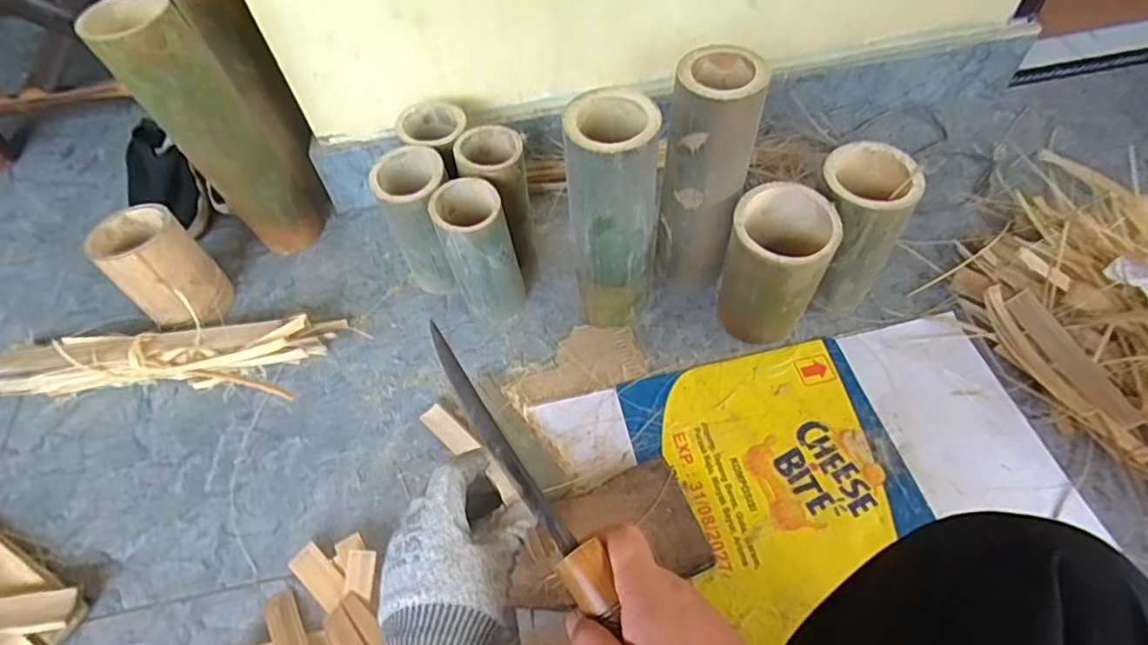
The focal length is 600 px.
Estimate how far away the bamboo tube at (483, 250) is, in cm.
68.0
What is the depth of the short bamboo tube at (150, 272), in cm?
71.3
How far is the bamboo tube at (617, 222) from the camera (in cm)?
61.6
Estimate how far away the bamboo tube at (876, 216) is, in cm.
66.7
